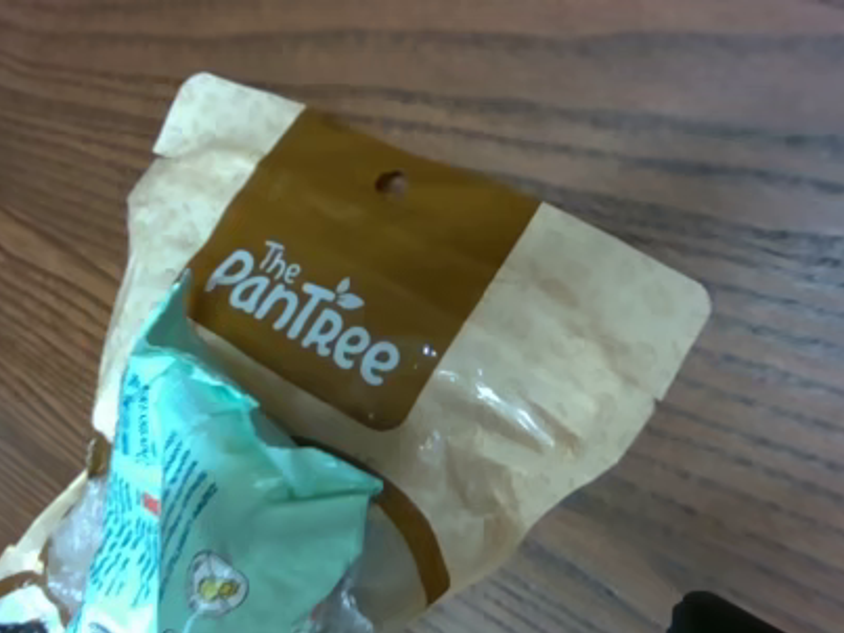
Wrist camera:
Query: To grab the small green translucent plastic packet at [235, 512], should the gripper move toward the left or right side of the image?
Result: left
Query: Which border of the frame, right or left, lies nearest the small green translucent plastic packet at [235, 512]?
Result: left
